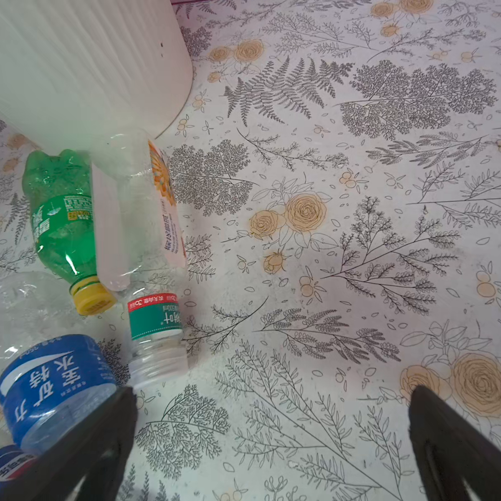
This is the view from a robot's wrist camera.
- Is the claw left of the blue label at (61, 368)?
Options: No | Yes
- No
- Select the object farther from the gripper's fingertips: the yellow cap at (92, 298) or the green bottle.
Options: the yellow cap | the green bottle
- the green bottle
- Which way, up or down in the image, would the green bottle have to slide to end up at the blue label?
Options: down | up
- down
